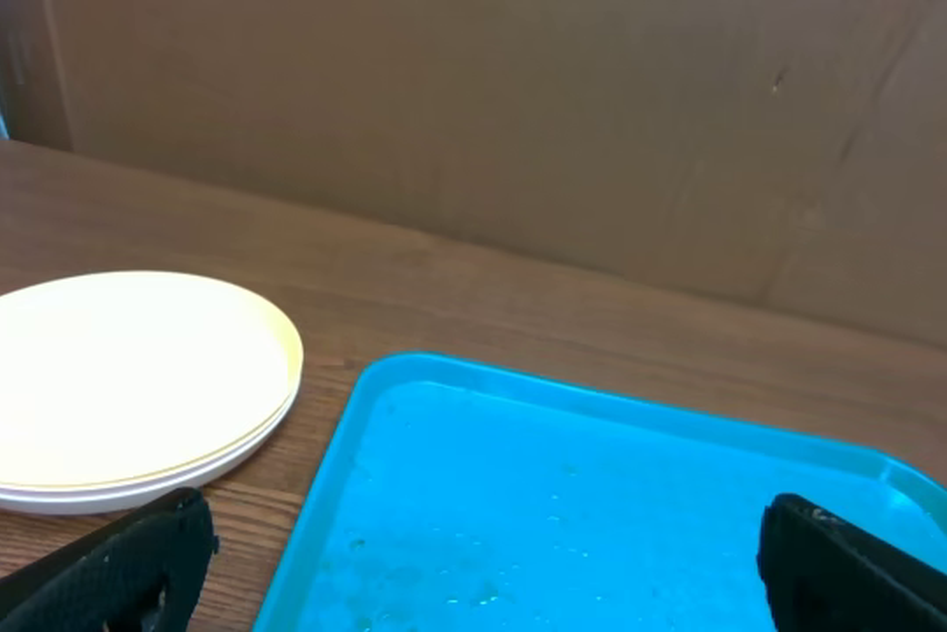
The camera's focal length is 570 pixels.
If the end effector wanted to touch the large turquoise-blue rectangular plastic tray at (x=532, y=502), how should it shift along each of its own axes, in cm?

right 2.6, then down 16.1, then forward 17.0

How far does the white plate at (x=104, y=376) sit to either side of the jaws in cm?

left 22.0

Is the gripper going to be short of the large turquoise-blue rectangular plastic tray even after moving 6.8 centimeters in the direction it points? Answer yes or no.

yes

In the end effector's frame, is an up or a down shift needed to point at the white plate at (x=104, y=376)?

down

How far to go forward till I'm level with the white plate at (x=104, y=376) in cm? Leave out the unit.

20.6

